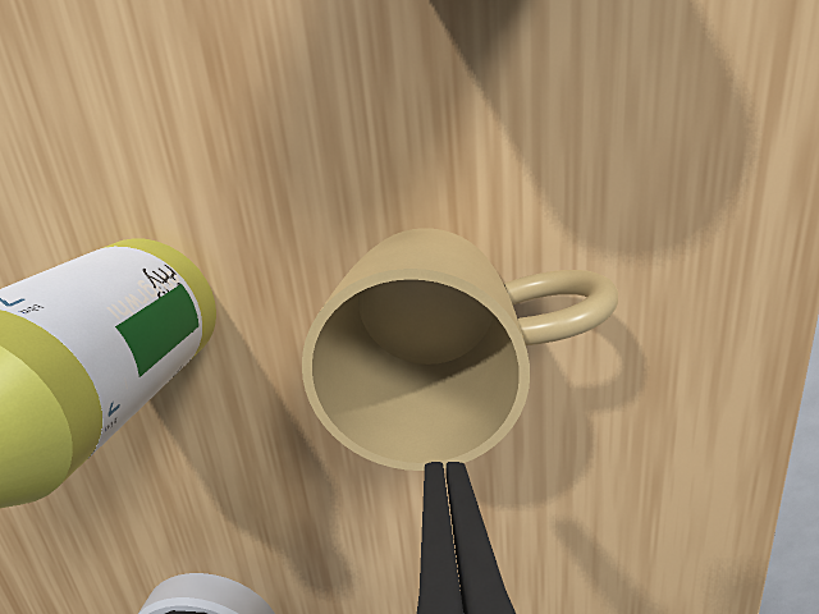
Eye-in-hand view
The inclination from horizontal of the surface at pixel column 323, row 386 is 90 degrees.
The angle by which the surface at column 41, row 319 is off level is 90 degrees.
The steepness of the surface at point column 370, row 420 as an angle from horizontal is 89 degrees.
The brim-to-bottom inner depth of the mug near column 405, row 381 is 7 cm.
